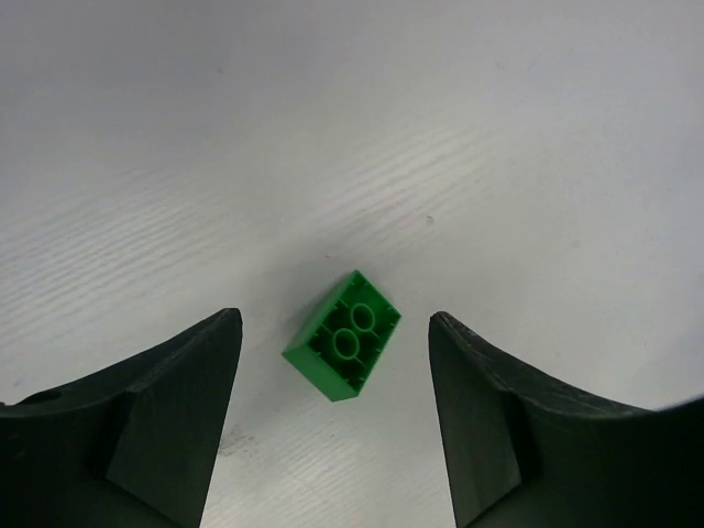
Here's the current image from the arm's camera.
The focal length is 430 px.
Would you say the white table at (462, 132) lies more than 20in from where the camera is? (Y/N)

N

Need depth of the green brick at (342, 348) from the camera. Use inches. Leave out the unit.

7

distance from camera to the surface at (257, 429) in inches? Leave out the unit.

8

depth of the surface at (20, 87)
Use inches. Leave out the unit.

7

What is the distance between the surface at (40, 381) and the white table at (462, 132), measured point to point in inches? Leave out the unit.

9

How far does the camera sit from the surface at (439, 435) in inches? Leave out the unit.

8

How far is the surface at (40, 381) from where the picture was taken in inches? Leave out the unit.

7

